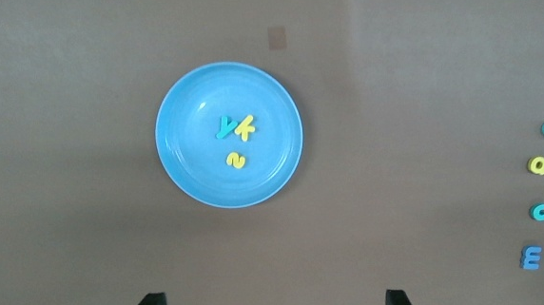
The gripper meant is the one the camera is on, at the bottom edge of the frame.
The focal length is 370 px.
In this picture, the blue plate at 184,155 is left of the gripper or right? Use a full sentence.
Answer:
Measured against the claw, the blue plate at 184,155 lies left.
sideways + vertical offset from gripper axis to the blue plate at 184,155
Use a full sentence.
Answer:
To center the blue plate at 184,155 on the tool axis, the gripper moves 15.3cm to the left and 3.7cm up.
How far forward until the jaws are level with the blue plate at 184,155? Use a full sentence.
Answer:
Along the gripper's pointing direction, the blue plate at 184,155 lies ahead of the fingertips by 35.4cm.
